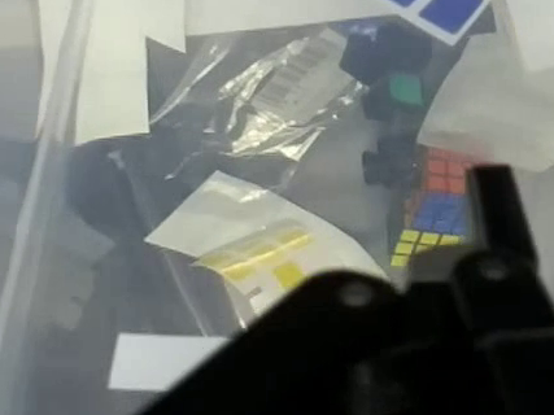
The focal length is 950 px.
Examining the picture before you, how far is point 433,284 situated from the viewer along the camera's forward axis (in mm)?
132

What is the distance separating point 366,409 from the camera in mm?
120

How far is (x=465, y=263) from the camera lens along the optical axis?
0.127 meters

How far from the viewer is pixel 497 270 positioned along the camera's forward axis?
125mm

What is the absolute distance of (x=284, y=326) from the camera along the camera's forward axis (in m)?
0.115
